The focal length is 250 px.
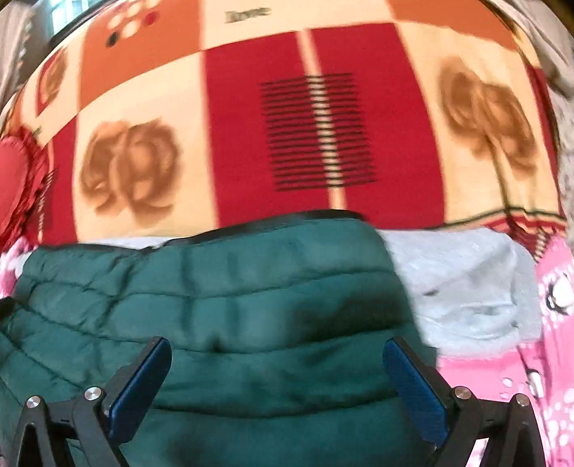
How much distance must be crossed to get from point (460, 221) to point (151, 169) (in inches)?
15.77

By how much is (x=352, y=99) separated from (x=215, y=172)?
0.608 ft

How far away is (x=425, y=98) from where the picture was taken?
245 millimetres

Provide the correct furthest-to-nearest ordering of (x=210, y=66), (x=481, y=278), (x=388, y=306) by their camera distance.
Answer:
(x=210, y=66) → (x=481, y=278) → (x=388, y=306)

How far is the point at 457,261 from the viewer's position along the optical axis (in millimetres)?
209

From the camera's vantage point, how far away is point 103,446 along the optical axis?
0.032m

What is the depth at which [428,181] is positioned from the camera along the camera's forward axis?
26.1cm

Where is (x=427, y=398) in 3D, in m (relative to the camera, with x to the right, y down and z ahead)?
(0.049, 0.053, 0.062)

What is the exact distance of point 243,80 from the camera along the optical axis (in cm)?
26.6

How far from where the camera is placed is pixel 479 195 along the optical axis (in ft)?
0.829

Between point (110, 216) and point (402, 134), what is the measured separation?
0.406 m

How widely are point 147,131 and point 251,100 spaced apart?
0.146m

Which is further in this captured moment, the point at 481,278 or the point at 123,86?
the point at 123,86

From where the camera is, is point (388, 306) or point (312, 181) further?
point (312, 181)

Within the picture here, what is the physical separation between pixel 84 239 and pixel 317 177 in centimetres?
37.3

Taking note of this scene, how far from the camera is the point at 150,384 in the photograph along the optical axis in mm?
75

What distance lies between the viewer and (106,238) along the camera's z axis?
308mm

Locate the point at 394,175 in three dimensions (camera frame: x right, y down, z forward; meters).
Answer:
(0.124, -0.069, 0.267)

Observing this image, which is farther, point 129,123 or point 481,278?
point 129,123

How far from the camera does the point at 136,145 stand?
0.947 feet

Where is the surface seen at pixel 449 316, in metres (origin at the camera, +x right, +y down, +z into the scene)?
(0.165, 0.077, 0.204)

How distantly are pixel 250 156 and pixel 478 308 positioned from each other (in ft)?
1.011

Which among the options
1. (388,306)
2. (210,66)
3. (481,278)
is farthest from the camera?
(210,66)
